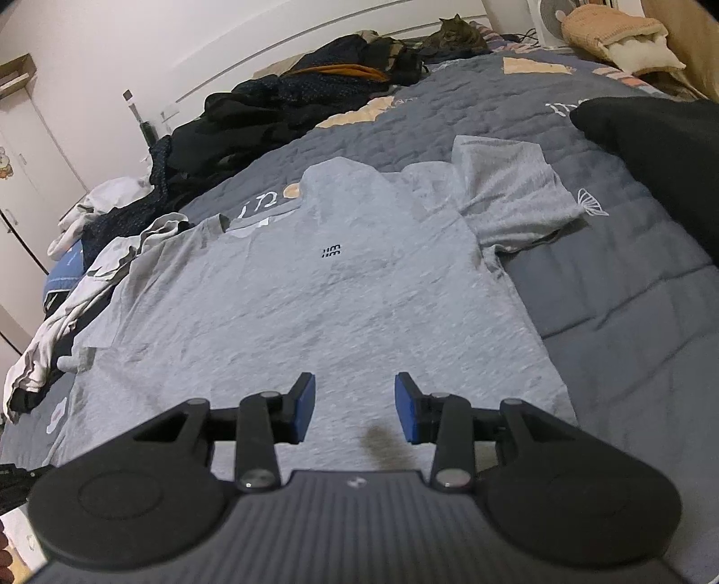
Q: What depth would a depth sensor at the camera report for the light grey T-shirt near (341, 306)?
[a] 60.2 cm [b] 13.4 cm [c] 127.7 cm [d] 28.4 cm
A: d
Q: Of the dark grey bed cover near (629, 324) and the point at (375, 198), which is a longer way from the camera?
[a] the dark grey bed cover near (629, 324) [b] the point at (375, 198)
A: b
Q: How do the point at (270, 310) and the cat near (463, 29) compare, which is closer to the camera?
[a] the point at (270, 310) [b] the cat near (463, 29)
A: a
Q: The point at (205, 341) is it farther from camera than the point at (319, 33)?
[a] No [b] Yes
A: a
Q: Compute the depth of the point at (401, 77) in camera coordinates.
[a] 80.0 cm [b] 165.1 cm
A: a
